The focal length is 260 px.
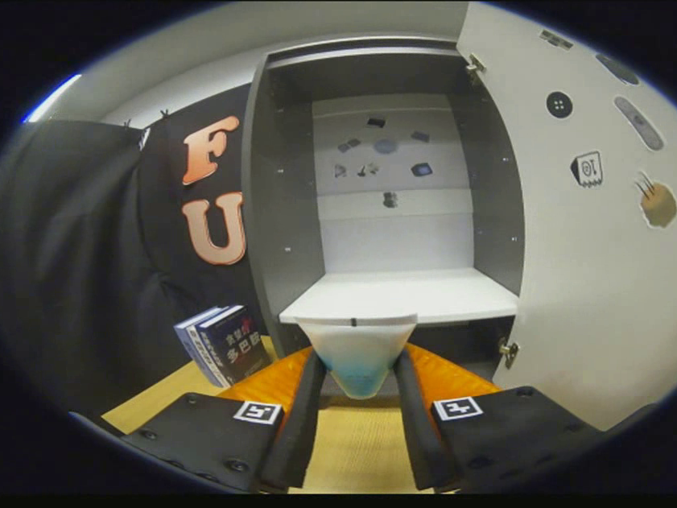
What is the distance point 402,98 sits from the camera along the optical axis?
2.037ft

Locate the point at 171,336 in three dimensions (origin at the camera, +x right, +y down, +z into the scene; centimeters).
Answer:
(-73.3, 40.2, 92.1)

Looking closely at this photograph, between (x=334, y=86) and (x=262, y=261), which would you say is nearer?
(x=262, y=261)

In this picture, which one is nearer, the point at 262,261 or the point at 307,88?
the point at 262,261

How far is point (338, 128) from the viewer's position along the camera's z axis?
67.0 cm

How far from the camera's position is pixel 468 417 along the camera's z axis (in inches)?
2.62

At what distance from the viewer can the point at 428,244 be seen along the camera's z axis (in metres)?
0.669

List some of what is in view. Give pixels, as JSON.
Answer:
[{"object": "pale cup", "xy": [357, 353]}]

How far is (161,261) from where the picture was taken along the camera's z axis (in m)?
0.941

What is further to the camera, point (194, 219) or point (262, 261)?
point (194, 219)

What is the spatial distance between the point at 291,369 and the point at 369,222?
59.9cm

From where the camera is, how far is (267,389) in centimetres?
10.1

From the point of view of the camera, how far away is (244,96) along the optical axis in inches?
34.69

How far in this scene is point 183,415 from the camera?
6.6 centimetres

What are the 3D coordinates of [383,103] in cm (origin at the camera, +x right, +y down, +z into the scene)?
(12.0, -49.8, 63.4)

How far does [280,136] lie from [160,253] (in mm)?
846

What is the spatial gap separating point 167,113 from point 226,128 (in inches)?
22.34

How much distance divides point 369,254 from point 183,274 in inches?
29.95
